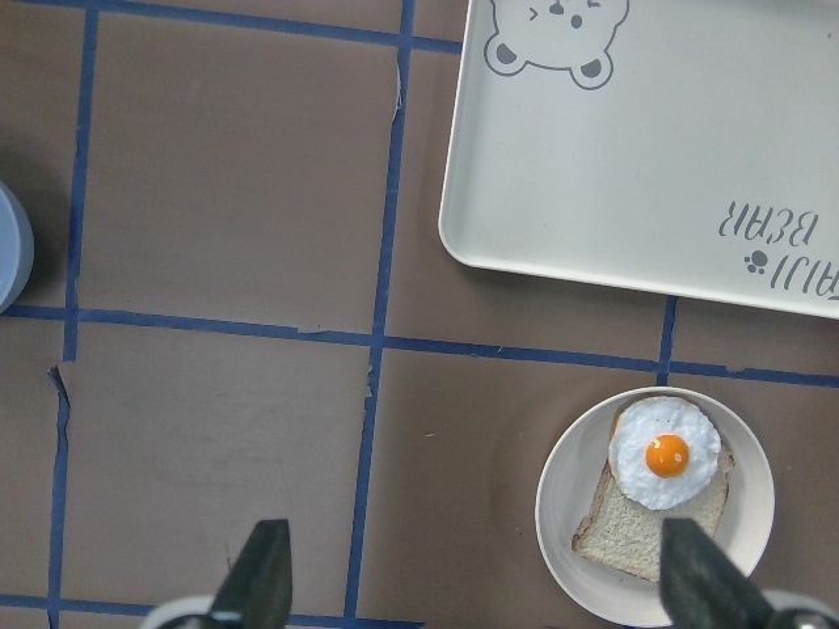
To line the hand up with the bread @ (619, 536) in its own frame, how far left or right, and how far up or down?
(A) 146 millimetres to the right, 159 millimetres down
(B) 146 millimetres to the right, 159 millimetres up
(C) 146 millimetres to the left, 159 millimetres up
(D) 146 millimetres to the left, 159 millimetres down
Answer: A
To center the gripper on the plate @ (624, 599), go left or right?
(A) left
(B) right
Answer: B
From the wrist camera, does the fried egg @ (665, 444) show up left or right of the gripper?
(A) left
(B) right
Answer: B
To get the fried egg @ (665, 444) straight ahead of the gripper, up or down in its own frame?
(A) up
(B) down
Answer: B
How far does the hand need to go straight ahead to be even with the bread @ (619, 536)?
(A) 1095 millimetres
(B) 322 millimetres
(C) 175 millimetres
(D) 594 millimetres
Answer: B
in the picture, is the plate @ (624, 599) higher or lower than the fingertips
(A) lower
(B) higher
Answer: A
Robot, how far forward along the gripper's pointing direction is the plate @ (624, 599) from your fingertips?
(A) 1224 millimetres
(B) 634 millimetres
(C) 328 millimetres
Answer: C
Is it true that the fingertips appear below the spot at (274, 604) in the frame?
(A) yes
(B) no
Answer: B
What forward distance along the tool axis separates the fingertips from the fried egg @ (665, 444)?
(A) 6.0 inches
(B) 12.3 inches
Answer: B
